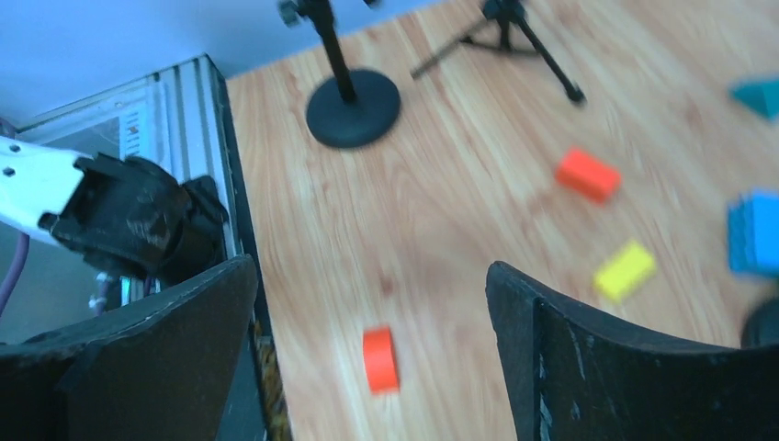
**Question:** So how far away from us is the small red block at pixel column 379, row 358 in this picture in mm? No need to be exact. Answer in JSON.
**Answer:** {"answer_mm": 329}

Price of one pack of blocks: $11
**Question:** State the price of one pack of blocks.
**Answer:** $11

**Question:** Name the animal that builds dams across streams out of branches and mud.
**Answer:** The beaver

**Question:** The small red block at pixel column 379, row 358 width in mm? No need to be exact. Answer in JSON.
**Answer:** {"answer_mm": 27}

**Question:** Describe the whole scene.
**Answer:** Two dark gripper fingers reach in from the bottom of the view over a light wooden tabletop scattered with small, brightly coloured blocks. A black stand with a round base and another with splayed legs stand near the top. On the left, a black and white piece of equipment sits beside a metal frame at the table's edge.

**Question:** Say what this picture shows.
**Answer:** A robot gripper's view of a wooden table with small coloured blocks and black stands on it.

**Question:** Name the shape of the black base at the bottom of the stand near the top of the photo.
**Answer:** Round, like a disc

